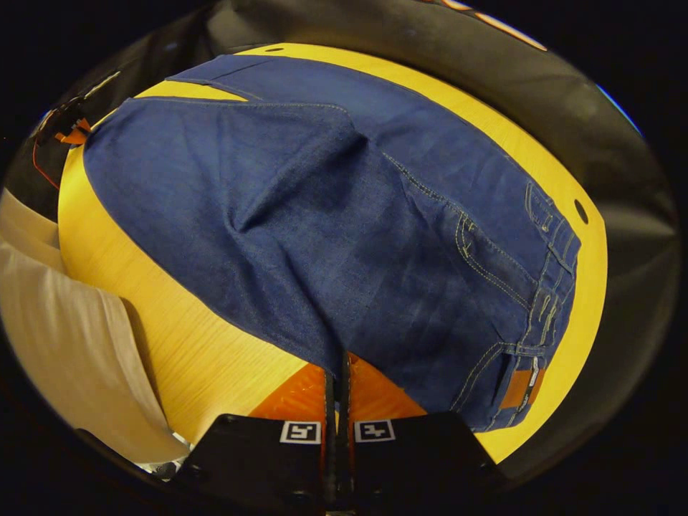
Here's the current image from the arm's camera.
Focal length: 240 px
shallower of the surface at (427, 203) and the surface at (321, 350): the surface at (321, 350)
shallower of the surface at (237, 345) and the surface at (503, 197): the surface at (237, 345)
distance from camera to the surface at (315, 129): 161 mm
